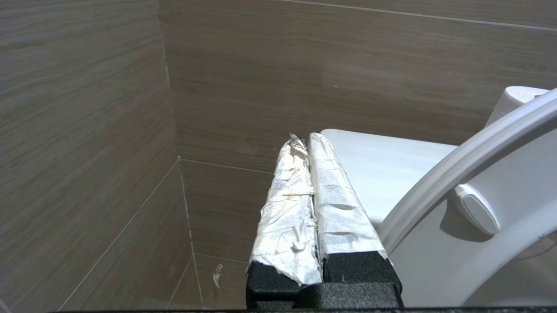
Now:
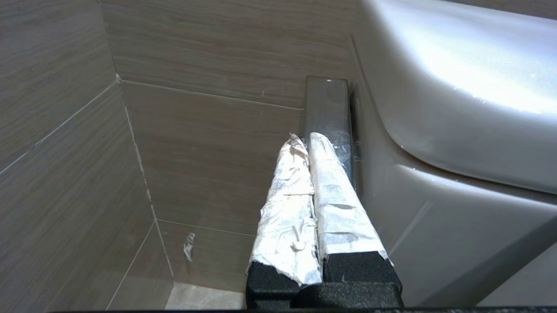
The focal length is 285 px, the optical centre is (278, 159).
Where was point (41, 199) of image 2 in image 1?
[139, 238]
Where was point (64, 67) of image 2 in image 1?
[156, 160]
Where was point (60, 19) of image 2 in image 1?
[157, 135]
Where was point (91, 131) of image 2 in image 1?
[164, 194]
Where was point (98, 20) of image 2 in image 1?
[173, 128]
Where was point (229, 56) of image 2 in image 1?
[250, 146]
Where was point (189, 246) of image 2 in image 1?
[218, 275]
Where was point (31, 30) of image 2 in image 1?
[146, 146]
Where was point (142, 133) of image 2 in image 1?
[190, 191]
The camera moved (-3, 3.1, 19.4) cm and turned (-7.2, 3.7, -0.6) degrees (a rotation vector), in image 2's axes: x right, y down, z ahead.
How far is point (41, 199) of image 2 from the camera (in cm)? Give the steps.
Match in image 1: (139, 238)
Lens distortion: small
Corrected for the turn = (139, 238) rotated by (7.2, -3.7, 0.6) degrees = (119, 201)
Disparity in x = 119 - 41 = 78 px
Pixels from centre = 119 - 278 = -159 px
Depth = (focal length * move right - pixels from centre * move ahead) / disparity = (285 * (-3) - (-159) * 19.4) / 78 = (-855 - (-3084.6)) / 78 = 2229.6 / 78 = 28.6 cm
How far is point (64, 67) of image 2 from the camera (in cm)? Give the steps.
Match in image 1: (156, 160)
Lens distortion: small
Corrected for the turn = (156, 160) rotated by (7.2, -3.7, 0.6) degrees = (133, 122)
Disparity in x = 133 - 64 = 69 px
Pixels from centre = 133 - 278 = -145 px
Depth = (focal length * move right - pixels from centre * move ahead) / disparity = (285 * (-3) - (-145) * 19.4) / 69 = (-855 - (-2813)) / 69 = 1958 / 69 = 28.4 cm
